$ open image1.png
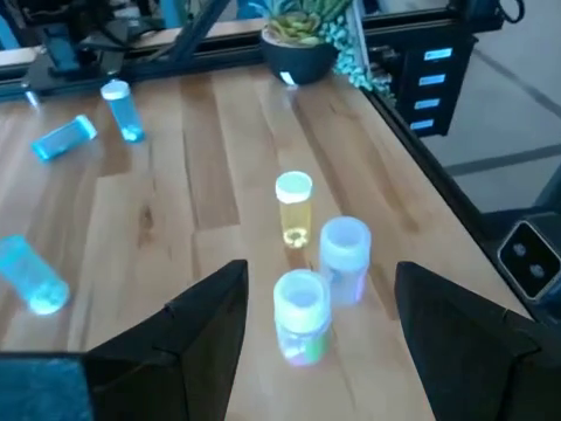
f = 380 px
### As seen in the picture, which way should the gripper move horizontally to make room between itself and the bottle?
Right

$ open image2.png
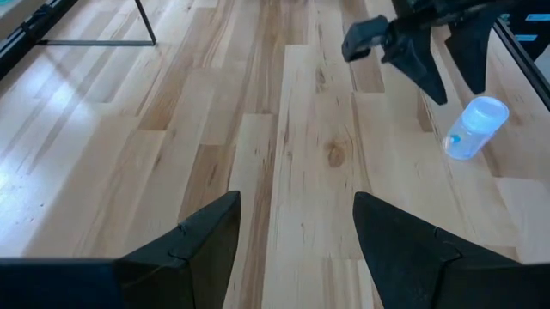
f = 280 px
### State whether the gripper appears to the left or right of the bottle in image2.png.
Left

